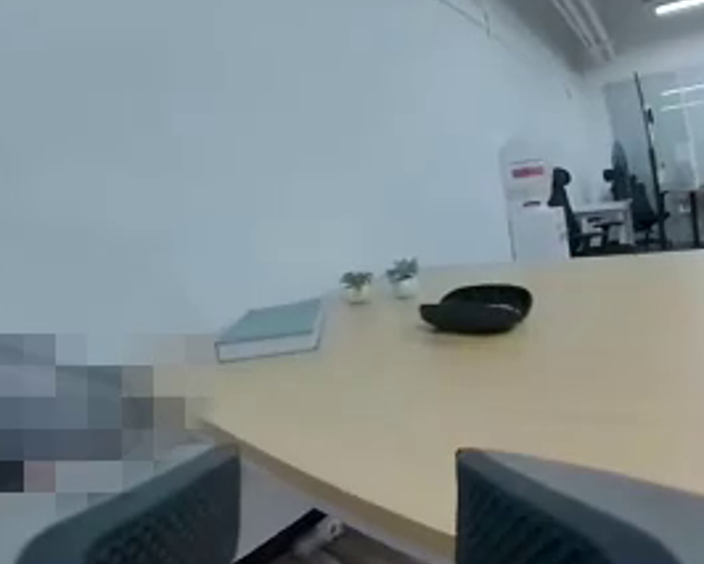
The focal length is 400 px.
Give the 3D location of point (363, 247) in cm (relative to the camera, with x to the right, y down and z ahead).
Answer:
(4.3, -12.3, 142.4)

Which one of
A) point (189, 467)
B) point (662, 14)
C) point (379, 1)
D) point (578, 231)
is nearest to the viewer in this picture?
point (189, 467)

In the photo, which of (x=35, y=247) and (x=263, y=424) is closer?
(x=263, y=424)

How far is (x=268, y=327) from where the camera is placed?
721mm

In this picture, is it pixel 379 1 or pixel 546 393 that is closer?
pixel 546 393

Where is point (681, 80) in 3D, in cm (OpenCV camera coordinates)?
(412.5, -241.3, 378.5)

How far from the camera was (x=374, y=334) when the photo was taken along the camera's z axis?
0.691 metres

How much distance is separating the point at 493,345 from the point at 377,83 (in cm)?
134.8

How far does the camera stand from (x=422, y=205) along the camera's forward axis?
5.645 ft

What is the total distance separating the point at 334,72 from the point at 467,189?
39.82 inches

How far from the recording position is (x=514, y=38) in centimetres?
292.1

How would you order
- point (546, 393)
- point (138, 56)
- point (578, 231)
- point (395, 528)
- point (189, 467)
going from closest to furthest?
point (189, 467)
point (395, 528)
point (546, 393)
point (138, 56)
point (578, 231)

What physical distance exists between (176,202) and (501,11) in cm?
322.7

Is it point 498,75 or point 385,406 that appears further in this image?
point 498,75

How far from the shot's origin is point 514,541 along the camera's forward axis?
0.070 metres

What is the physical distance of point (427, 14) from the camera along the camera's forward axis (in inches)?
74.46

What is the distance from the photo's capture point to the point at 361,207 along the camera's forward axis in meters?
1.426

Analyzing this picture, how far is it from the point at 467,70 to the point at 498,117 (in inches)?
17.63

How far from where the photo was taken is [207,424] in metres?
0.440

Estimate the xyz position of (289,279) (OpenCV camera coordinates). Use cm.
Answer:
(-18.4, -0.7, 117.3)

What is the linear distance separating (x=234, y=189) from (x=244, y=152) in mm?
119

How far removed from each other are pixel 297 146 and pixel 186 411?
94.5 centimetres

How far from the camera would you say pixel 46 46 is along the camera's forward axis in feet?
2.194
